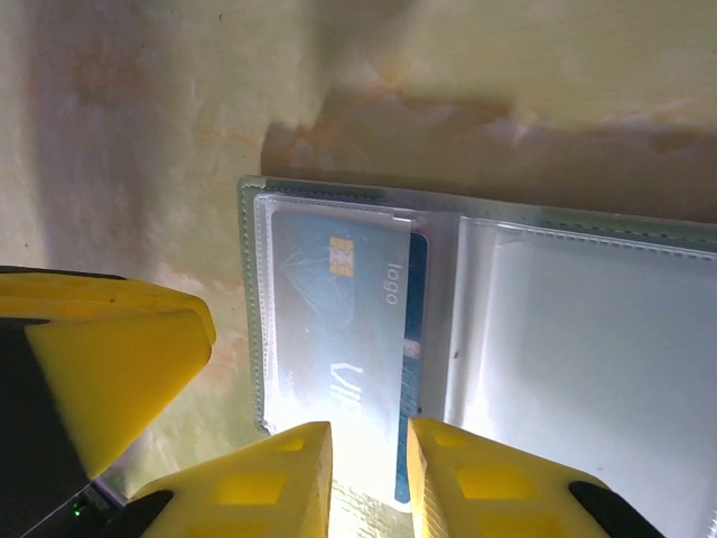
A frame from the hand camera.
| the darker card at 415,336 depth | 0.117 meters |
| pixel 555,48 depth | 0.092 meters |
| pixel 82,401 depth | 0.090 meters |
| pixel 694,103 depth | 0.081 meters |
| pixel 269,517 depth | 0.057 meters |
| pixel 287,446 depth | 0.078 meters |
